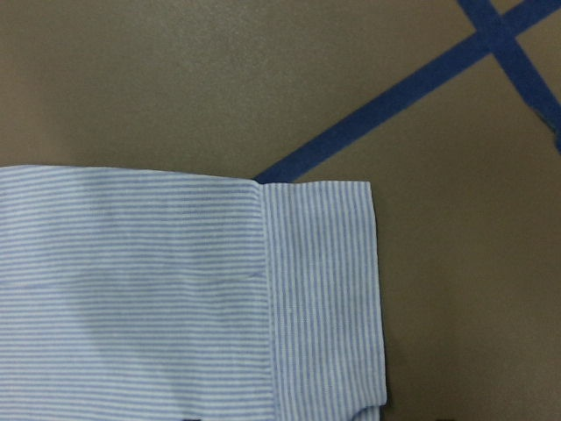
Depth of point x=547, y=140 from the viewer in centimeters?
15.5 cm

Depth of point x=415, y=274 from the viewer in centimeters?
16.3 cm

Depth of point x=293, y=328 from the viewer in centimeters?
16.1 cm

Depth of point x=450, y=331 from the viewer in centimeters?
16.2 cm

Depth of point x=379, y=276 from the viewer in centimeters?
16.5 cm

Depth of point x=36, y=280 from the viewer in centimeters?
17.9 cm

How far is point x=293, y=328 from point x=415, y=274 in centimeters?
5.4 cm

